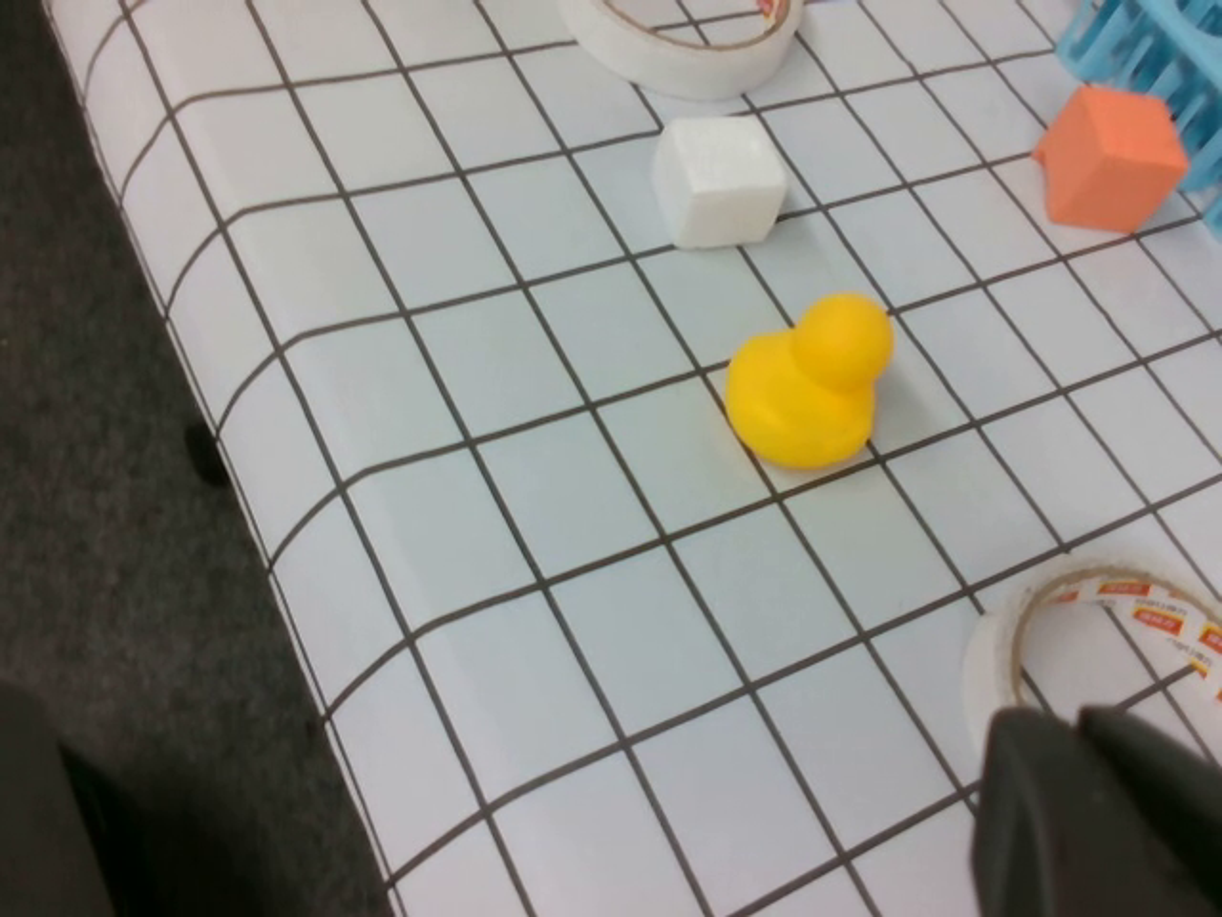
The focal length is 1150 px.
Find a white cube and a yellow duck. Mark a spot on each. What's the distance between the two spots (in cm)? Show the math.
White cube: at (715, 180), depth ~ 39.2 cm
Yellow duck: at (812, 383), depth ~ 35.4 cm
Gap in the image plane ~ 7.6 cm
Depth gap = 39.2 - 35.4 = 3.8 cm
Straight-line distance = sqrt(gap in the image plane**2 + depth gap**2) = sqrt(7.6**2 + 3.8**2) = 8.5 cm
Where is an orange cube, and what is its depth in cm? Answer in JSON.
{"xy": [1108, 153], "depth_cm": 43.5}
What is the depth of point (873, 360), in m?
0.346
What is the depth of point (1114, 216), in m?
0.462
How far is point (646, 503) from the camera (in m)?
0.353
